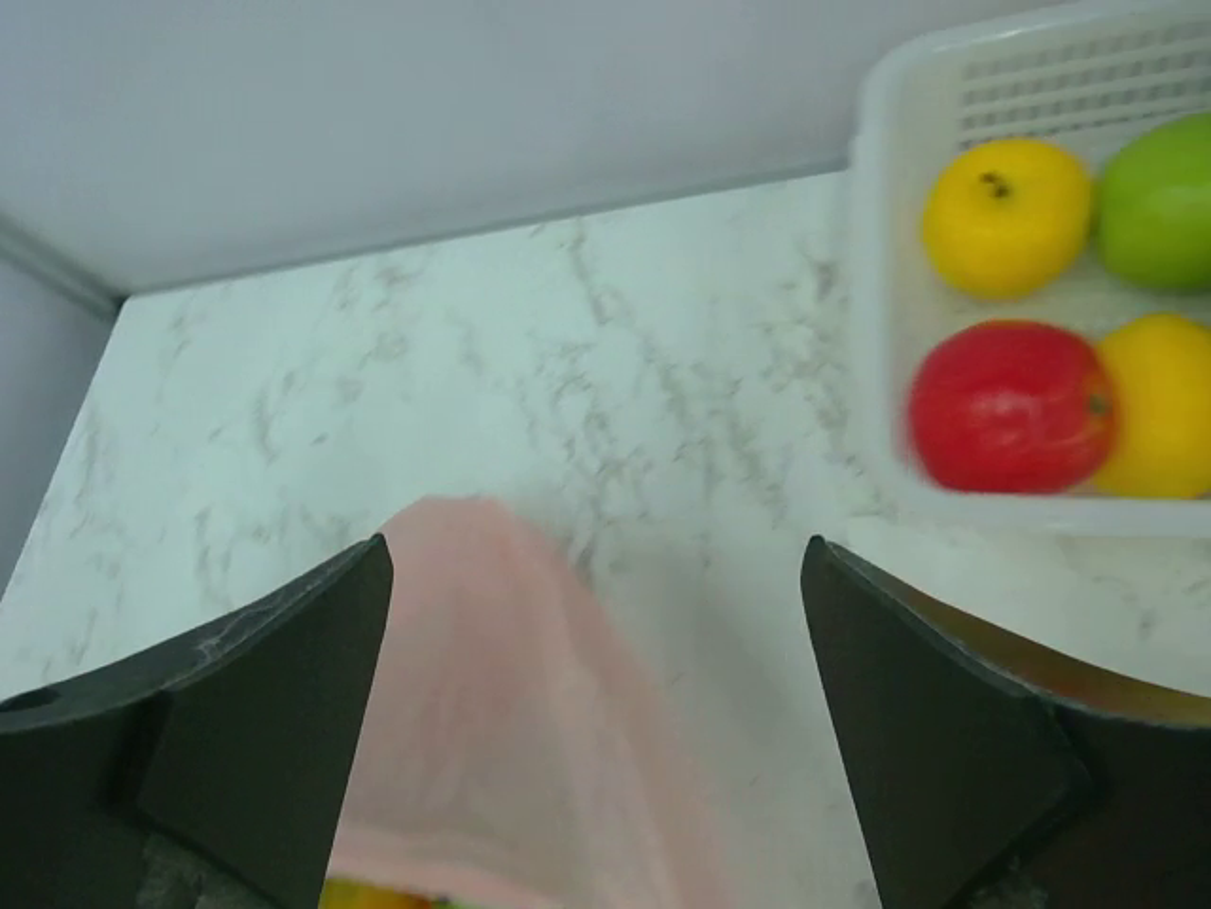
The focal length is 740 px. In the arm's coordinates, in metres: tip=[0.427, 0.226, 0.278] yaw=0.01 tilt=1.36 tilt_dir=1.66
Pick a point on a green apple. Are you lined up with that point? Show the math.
Green apple: pixel (1155, 190)
Spot straight below the gripper: (775, 724)
Error right in the image ≈ 0.207 m
Error up in the image ≈ 0.208 m
Image right, in the arm's axes = (cos(yaw), sin(yaw)) = (cos(0.01), sin(0.01)) = (1.000, 0.010)
Image up, in the arm's axes = (-sin(yaw), cos(yaw)) = (-0.010, 1.000)
Move = error right × image right + error up × image up = 0.207 × (1.000, 0.010) + 0.208 × (-0.010, 1.000) = (0.205, 0.210) m
Target = tip + move = (0.427, 0.226) + (0.205, 0.210) = (0.632, 0.436) m
Distance to move = √(0.205² + 0.210²) = 0.293 m
Lined up (within 0.02 m)? 0.293 ≥ 0.02, so no
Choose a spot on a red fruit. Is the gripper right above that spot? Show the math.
Red fruit: pixel (1011, 415)
Spot straight below the gripper: (775, 724)
Error right in the image ≈ 0.117 m
Error up in the image ≈ 0.093 m
Image right, in the arm's axes = (cos(yaw), sin(yaw)) = (cos(0.01), sin(0.01)) = (1.000, 0.010)
Image up, in the arm's axes = (-sin(yaw), cos(yaw)) = (-0.010, 1.000)
Move = error right × image right + error up × image up = 0.117 × (1.000, 0.010) + 0.093 × (-0.010, 1.000) = (0.116, 0.094) m
Target = tip + move = (0.427, 0.226) + (0.116, 0.094) = (0.543, 0.320) m
Distance to move = √(0.116² + 0.094²) = 0.149 m
Lined up (within 0.02 m)? 0.149 ≥ 0.02, so no
